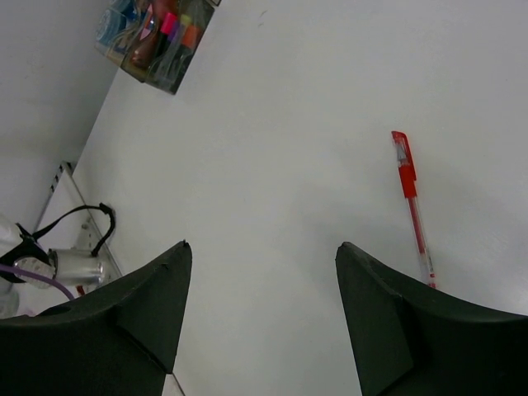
- The red pen: still ahead of the fingertips after they advance 5.9 centimetres in the direction they face? Answer yes or no.
- yes
- In which direction and by how much should the end effector translate sideways to align with the red pen? Roughly is fine. Say it as you would aloud.
- thirteen centimetres right
